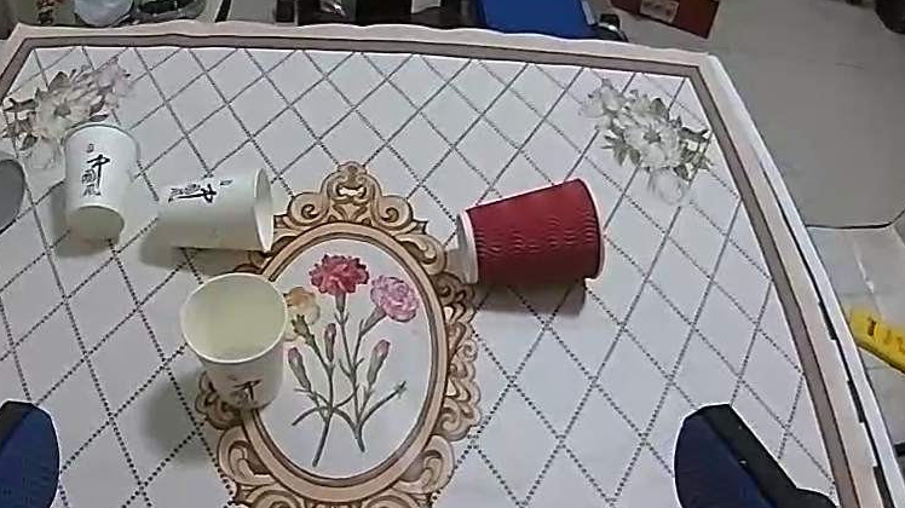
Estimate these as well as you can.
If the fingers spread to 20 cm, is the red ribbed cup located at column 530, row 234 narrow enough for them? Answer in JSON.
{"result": true}
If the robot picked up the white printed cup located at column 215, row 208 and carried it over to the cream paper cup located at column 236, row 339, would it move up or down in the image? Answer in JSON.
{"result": "down"}
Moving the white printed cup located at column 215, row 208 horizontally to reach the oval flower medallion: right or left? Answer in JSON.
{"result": "right"}
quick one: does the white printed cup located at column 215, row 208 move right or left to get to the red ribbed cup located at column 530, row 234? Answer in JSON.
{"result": "right"}
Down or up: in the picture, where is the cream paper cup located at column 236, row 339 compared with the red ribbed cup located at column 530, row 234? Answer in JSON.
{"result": "down"}
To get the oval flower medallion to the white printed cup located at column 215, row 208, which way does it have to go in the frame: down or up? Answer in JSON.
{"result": "up"}
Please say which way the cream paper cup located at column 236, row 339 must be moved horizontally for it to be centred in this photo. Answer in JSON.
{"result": "right"}
